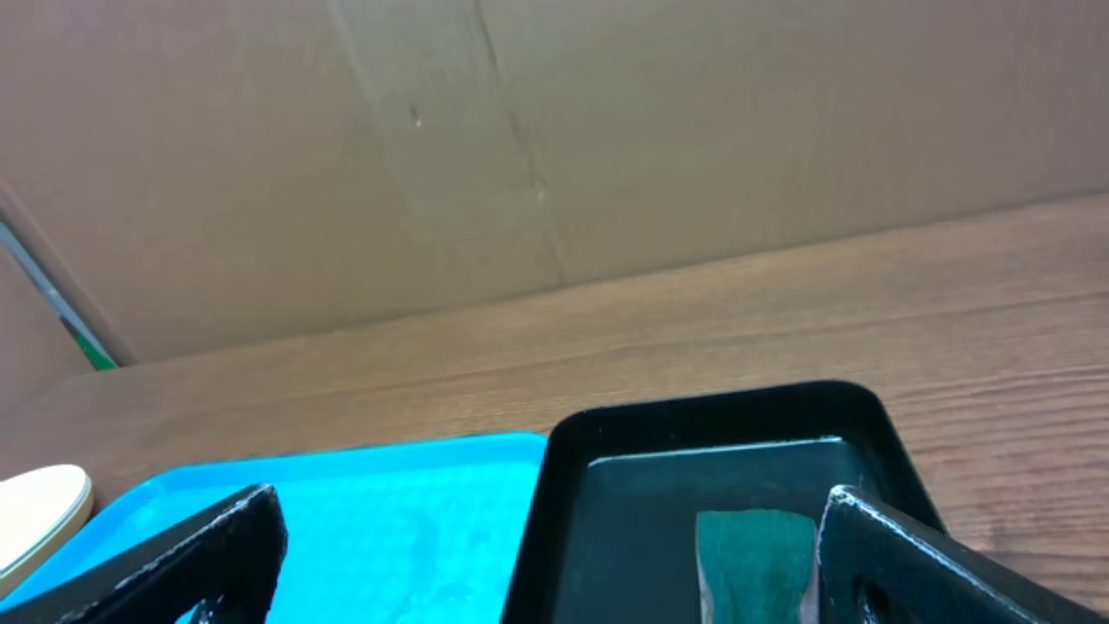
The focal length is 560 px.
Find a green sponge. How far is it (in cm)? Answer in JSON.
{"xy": [756, 545], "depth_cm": 25.1}
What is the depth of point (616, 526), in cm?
32.3
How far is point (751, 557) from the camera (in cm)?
24.7
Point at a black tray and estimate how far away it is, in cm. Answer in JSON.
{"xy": [648, 461], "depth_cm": 35.9}
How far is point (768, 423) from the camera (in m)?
0.335
